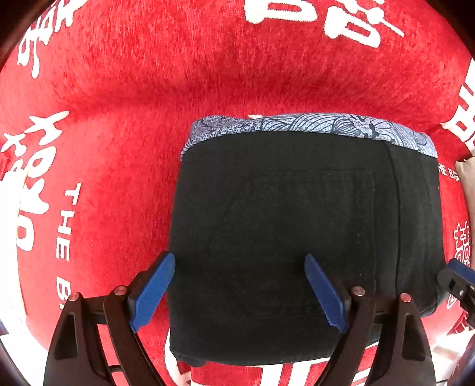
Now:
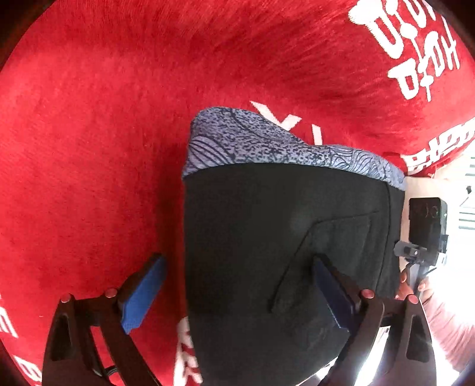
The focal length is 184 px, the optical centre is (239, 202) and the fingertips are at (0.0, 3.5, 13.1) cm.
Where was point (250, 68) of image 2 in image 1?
[239, 91]
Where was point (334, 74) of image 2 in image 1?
[291, 66]
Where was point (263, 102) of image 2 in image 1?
[259, 112]
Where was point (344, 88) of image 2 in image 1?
[313, 74]
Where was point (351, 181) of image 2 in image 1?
[304, 139]
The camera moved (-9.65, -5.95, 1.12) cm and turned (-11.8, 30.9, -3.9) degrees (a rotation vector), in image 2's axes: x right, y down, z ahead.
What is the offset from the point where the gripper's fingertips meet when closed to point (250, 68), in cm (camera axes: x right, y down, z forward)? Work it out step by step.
In image 1: (239, 91)
Lens distortion: significant, but it mostly cancels in the depth
Corrected for the turn = (239, 91) rotated by (11.8, -30.9, 3.9) degrees = (131, 0)
Disparity in x = 131 - 250 = -119 px
Pixels from centre = 131 - 239 = -108 px
Depth = (focal length · move right - pixels from centre · move ahead) / disparity = (184 · (-9.65) - (-108) · 1.12) / (-119) = (-1775.6 - (-120.96)) / (-119) = -1654.64 / (-119) = 13.9 cm
Right of the camera ≈ 1.0 cm
Down from the camera ≈ -12.5 cm
From the fingertips = (right, down, depth) - fingertips = (1.0, -12.5, 13.9) - (0.0, 3.5, 13.1) = (1.0, -16.0, 0.8) cm
Would closing now pinch that exact spot? no
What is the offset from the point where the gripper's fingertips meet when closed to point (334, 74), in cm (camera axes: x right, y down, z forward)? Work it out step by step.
In image 1: (291, 66)
Lens distortion: too large to triangulate
Estimated depth ≈ 12.1 cm
Right of the camera ≈ 8.7 cm
Down from the camera ≈ -11.8 cm
From the fingertips = (right, down, depth) - fingertips = (8.7, -11.8, 12.1) - (0.0, 3.5, 13.1) = (8.7, -15.3, -1.0) cm
Would closing now pinch that exact spot? no
